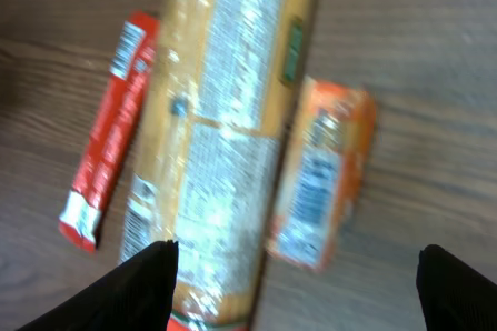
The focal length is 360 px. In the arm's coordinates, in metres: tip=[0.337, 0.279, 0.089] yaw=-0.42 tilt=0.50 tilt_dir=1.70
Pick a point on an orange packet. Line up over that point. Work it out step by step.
Orange packet: pixel (336, 116)
Spot straight below the gripper: (331, 220)
Offset right in the image ≈ 0.001 m
Offset up in the image ≈ 0.039 m
Image right, in the arm's axes = (cos(yaw), sin(yaw)) = (cos(-0.42), sin(-0.42)) = (0.913, -0.408)
Image up, in the arm's axes = (-sin(yaw), cos(yaw)) = (0.408, 0.913)
Move = offset right · image right + offset up · image up = 0.001 · (0.913, -0.408) + 0.039 · (0.408, 0.913) = (0.017, 0.035) m
Goal = tip + move = (0.337, 0.279) + (0.017, 0.035) = (0.354, 0.314) m
Length of the move = √(0.017² + 0.035²) = 0.039 m
Lined up already (within 0.02 m)? 0.039 ≥ 0.02, so no
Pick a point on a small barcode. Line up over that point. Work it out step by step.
Small barcode: pixel (132, 32)
Spot straight below the gripper: (331, 220)
Offset right in the image ≈ -0.134 m
Offset up in the image ≈ 0.092 m
Image right, in the arm's axes = (cos(yaw), sin(yaw)) = (cos(-0.42), sin(-0.42)) = (0.913, -0.408)
Image up, in the arm's axes = (-sin(yaw), cos(yaw)) = (0.408, 0.913)
Move = offset right · image right + offset up · image up = -0.134 · (0.913, -0.408) + 0.092 · (0.408, 0.913) = (-0.085, 0.139) m
Goal = tip + move = (0.337, 0.279) + (-0.085, 0.139) = (0.252, 0.418) m
Length of the move = √((-0.085)² + 0.139²) = 0.163 m
Lined up already (within 0.02 m)? 0.163 ≥ 0.02, so no
